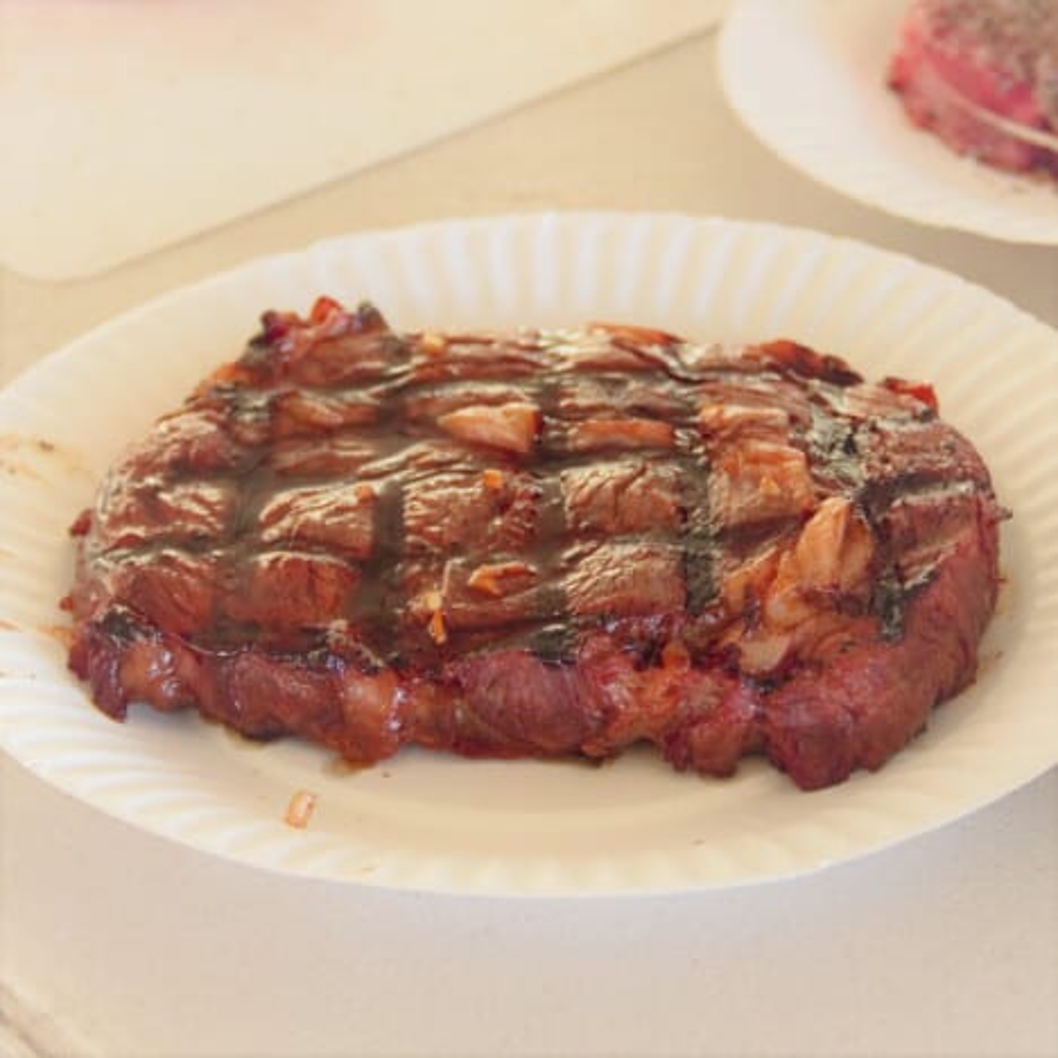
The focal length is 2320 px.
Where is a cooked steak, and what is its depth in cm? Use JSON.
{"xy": [543, 550], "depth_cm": 46.5}
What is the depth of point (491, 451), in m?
0.49
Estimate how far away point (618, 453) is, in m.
0.48
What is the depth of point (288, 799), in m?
0.46
